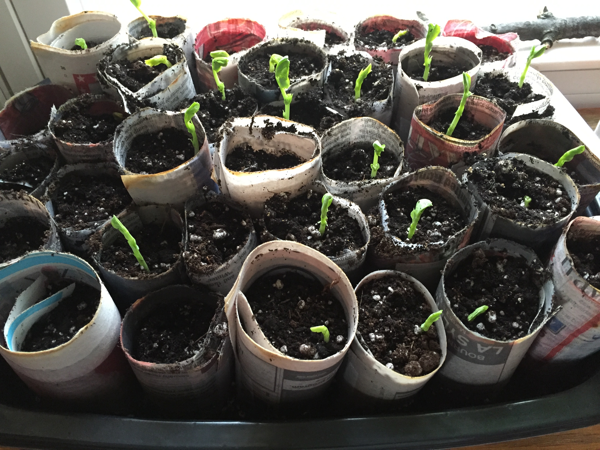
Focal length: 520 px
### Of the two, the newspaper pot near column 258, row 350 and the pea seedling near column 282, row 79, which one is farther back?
the pea seedling

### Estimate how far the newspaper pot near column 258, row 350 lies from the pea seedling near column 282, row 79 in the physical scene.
6.8 in

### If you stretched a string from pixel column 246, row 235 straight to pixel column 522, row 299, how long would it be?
6.4 in

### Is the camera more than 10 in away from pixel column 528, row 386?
yes

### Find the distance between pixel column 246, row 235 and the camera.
12.5 in

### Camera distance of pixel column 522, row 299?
11.6 in

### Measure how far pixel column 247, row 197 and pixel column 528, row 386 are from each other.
8.3 in

